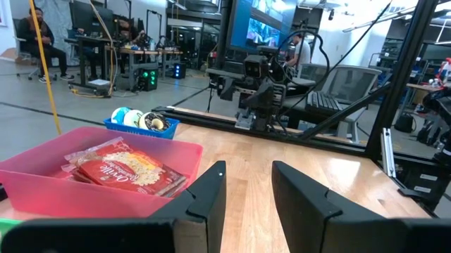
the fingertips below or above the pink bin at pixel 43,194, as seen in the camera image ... above
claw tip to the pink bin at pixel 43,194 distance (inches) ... 12.6
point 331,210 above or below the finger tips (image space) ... below
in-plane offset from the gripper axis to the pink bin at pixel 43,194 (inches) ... left by 9.9 and down by 4.9
